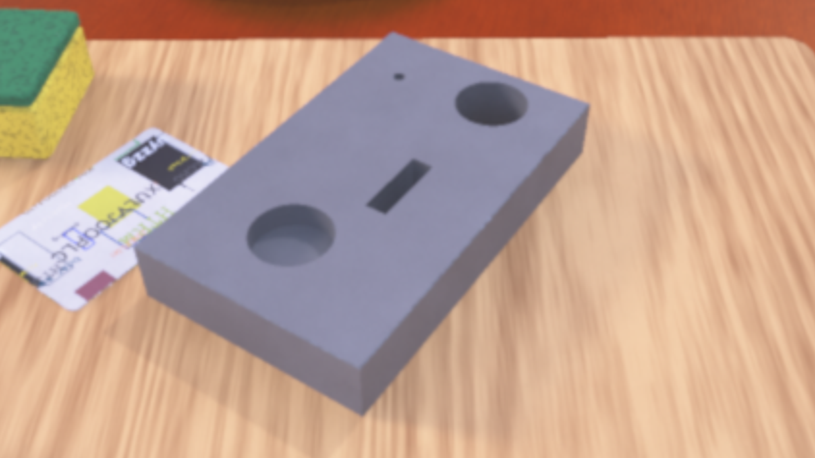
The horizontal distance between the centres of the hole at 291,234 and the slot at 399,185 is 4.3 cm.
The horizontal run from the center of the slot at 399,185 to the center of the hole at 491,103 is 5.8 cm.
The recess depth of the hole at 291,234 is 1.0 cm.
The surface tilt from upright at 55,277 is 90 degrees.
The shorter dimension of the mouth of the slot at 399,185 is 0.8 cm.
